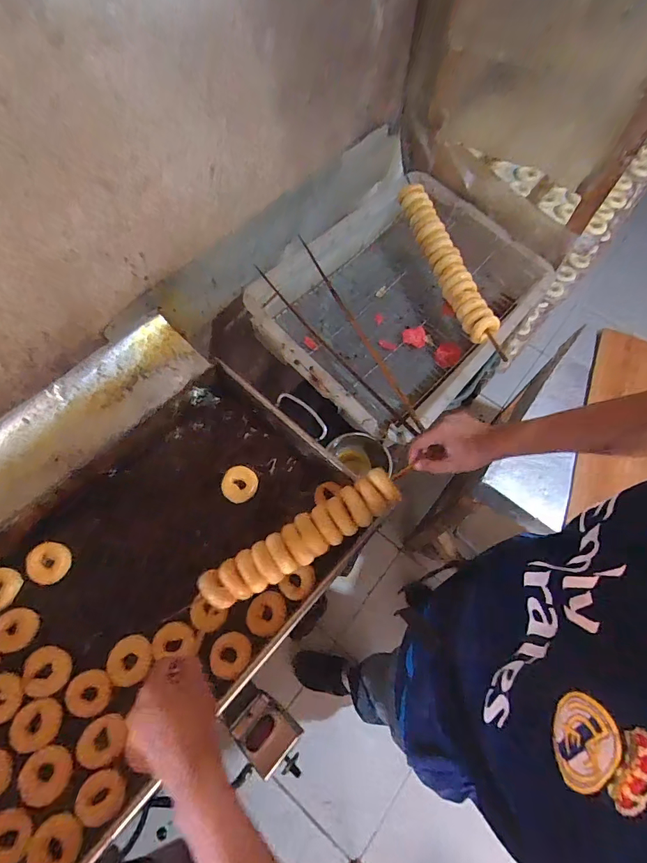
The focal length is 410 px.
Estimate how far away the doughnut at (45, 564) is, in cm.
74.6
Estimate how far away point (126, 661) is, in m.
0.667
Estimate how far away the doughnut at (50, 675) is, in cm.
66.9
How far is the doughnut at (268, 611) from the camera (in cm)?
71.3
